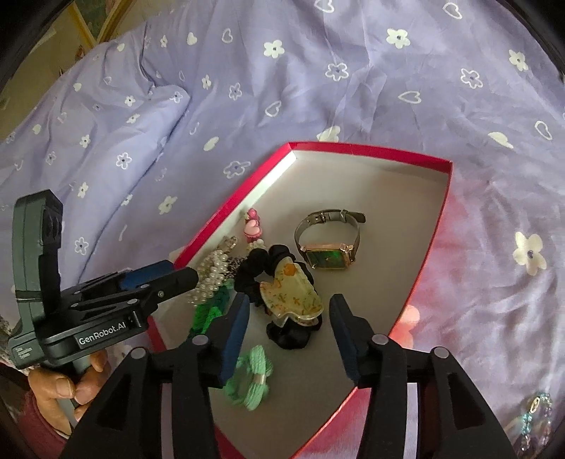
Query: Work out whether the spot at (263, 377) or the spot at (369, 218) is the more distant one.
Result: the spot at (369, 218)
Query: Estimate depth: the spot at (342, 267).
Result: 161 millimeters
Query: When you look at this photo, can you tell me which of the two, the spot at (450, 160) or the spot at (155, 309), is positioned farther away from the camera that took it?
Result: the spot at (450, 160)
Query: Would you say the spot at (154, 167) or the spot at (287, 416) is farther from the camera?
Result: the spot at (154, 167)
